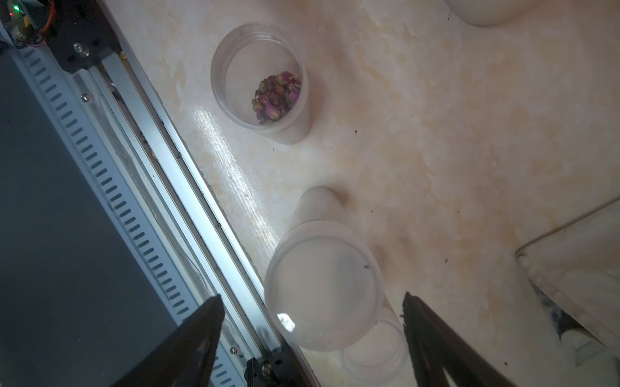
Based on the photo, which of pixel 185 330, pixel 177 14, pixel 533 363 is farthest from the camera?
pixel 533 363

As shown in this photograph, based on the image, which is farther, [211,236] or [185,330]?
[211,236]

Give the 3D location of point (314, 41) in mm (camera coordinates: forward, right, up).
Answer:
(258, 3, 161)

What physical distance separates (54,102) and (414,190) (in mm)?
458

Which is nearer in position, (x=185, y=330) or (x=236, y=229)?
(x=185, y=330)

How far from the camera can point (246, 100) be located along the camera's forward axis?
154mm

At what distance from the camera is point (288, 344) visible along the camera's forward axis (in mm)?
298

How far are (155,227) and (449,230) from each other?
1.247ft

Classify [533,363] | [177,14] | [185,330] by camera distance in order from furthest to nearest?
[533,363]
[177,14]
[185,330]

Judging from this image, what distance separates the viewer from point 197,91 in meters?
0.266

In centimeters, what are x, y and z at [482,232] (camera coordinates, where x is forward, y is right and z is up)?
(27.7, 21.9, -5.4)

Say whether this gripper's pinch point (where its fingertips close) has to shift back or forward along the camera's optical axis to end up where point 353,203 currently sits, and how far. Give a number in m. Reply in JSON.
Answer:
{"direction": "forward", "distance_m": 0.180}

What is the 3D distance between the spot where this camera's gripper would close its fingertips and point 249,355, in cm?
27.4

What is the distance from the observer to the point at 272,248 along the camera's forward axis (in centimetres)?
28.4

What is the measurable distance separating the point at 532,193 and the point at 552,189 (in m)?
0.025

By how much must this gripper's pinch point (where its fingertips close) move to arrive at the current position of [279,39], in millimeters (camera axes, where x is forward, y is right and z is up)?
(47, -22, 141)

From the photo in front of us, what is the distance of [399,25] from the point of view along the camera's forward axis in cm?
25.4

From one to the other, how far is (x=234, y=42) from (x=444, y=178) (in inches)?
10.39

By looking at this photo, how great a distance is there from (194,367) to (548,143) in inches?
15.61

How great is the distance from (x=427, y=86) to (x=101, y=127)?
40.5 cm

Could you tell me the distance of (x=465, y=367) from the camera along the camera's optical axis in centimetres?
6.1

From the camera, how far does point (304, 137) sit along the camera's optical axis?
0.268 m

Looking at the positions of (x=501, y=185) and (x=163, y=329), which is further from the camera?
(x=163, y=329)

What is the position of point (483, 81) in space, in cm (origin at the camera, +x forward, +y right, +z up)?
(25.9, 20.5, 11.8)

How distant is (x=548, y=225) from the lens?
10.83 inches

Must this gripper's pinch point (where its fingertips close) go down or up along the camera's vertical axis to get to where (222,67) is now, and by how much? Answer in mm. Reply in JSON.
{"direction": "up", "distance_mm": 126}

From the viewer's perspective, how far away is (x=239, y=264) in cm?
29.0
